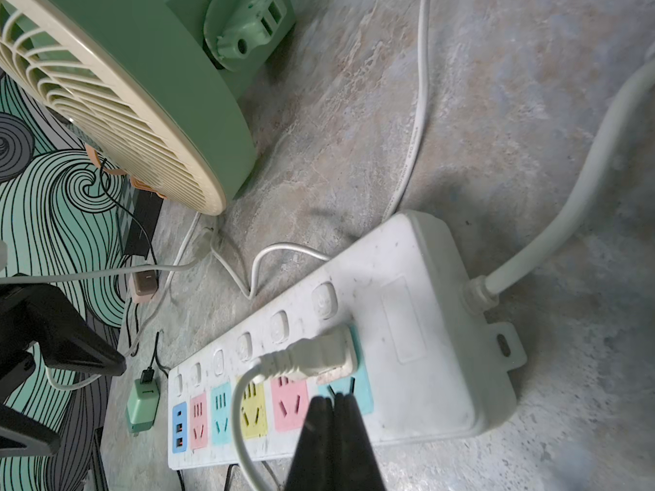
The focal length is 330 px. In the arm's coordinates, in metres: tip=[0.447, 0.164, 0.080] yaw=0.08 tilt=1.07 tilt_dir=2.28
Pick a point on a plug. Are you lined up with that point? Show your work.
Plug: at (321, 352)
Going straight down, the gripper lands at: (402, 398)
Offset right in the picture ≈ -0.029 m
Offset up in the picture ≈ 0.014 m
Picture right, in the arm's axes = (cos(yaw), sin(yaw)) = (cos(0.08), sin(0.08)) = (0.997, 0.080)
Picture up, in the arm's axes = (-sin(yaw), cos(yaw)) = (-0.080, 0.997)
Move = offset right × picture right + offset up × picture up = -0.029 × (0.997, 0.080) + 0.014 × (-0.080, 0.997) = (-0.030, 0.012) m
New position = tip + move = (0.447, 0.164) + (-0.030, 0.012) = (0.417, 0.176) m
Distance to move = √((-0.030)² + 0.012²) = 0.032 m
Lined up (within 0.02 m)? 0.032 ≥ 0.02, so no
